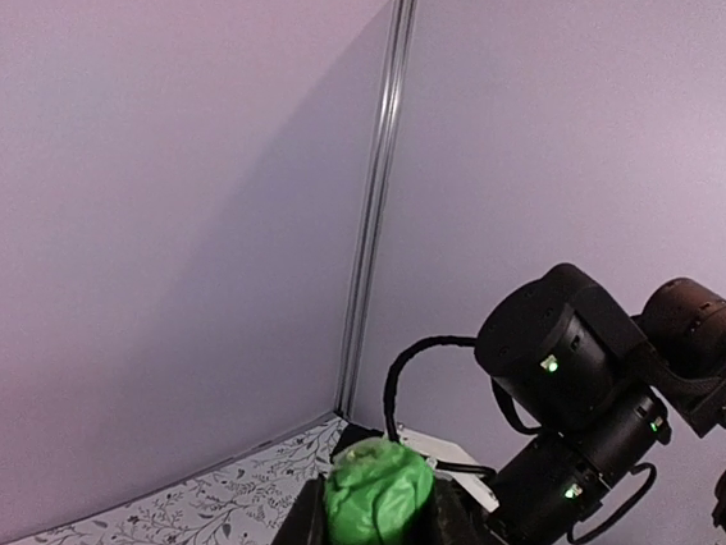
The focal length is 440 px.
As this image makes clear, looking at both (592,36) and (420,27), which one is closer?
(592,36)

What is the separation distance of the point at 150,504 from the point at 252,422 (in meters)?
0.256

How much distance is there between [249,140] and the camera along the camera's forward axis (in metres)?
0.604

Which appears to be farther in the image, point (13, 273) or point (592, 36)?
point (592, 36)

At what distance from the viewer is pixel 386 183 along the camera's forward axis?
82.8cm

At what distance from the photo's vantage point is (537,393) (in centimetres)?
18.2

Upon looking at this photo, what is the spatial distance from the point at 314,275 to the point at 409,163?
27.3 cm

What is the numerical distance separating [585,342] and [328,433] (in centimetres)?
77.6

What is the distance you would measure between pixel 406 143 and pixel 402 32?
0.218 meters

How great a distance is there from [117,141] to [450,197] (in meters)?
0.536

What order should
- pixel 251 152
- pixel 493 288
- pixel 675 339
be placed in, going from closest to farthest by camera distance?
pixel 675 339, pixel 251 152, pixel 493 288

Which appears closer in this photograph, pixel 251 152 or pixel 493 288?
pixel 251 152

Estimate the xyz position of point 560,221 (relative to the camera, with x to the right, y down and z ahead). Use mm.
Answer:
(303, -79, 622)

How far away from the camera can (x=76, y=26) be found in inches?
14.44

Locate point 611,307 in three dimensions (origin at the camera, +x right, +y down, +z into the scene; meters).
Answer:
(0.113, 0.016, 0.176)

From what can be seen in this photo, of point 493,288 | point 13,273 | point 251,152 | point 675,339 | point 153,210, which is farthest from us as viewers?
point 493,288

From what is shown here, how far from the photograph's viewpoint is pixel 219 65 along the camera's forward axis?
52.6 centimetres

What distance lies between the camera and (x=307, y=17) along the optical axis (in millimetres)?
598

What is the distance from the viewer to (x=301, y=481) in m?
0.722

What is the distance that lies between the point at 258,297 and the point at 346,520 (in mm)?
662

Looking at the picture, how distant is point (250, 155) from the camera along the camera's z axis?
0.613 m

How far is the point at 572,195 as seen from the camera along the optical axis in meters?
0.603

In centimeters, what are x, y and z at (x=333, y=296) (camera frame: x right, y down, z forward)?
(-5.8, 4.6, 85.5)
